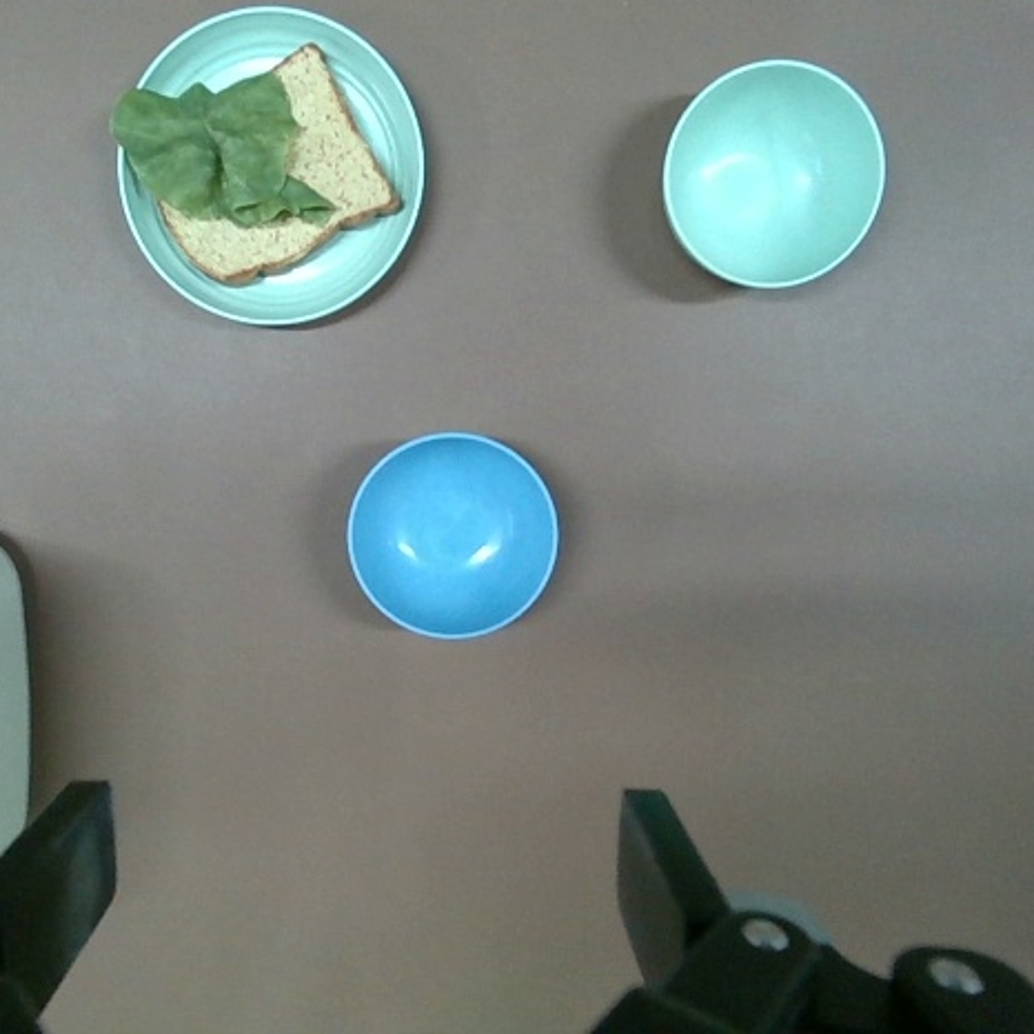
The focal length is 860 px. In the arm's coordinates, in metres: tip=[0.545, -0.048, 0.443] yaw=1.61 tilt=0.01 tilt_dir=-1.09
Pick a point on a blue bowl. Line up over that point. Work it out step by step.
Blue bowl: at (451, 529)
Going straight down, the gripper lands at: (416, 541)
Gap right in the picture ≈ 0.025 m
Gap up in the picture ≈ 0.008 m
Picture right, in the arm's axes = (cos(yaw), sin(yaw)) = (cos(1.61), sin(1.61)) = (-0.039, 0.999)
Picture up, in the arm's axes = (-sin(yaw), cos(yaw)) = (-0.999, -0.039)
Move = gap right × picture right + gap up × picture up = 0.025 × (-0.039, 0.999) + 0.008 × (-0.999, -0.039) = (-0.009, 0.025) m
New position = tip + move = (0.545, -0.048) + (-0.009, 0.025) = (0.536, -0.023) m
Distance to move = √((-0.009)² + 0.025²) = 0.027 m
Already lined up (within 0.02 m)? 0.027 ≥ 0.02, so no
